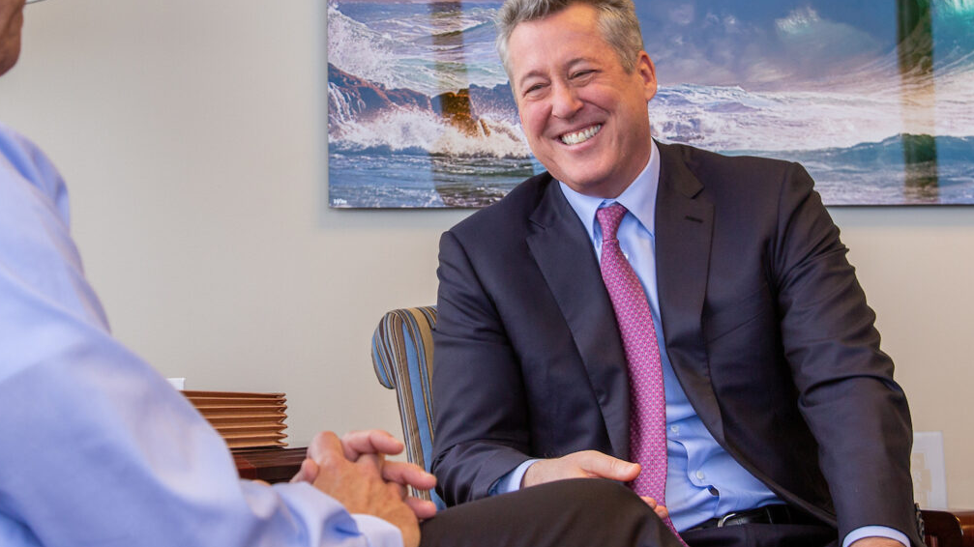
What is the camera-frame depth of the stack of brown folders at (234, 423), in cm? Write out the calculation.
Edge pixels: (184, 396), (285, 396)
Actual span across the view ≈ 20.1 cm
Span in pixels = 285 − 184 = 101 px
Focal length ≈ 1330 px
Distance from the camera = focal length × actual span / span in pixels = 1330 × 20.1 / 101 = 264.7 cm
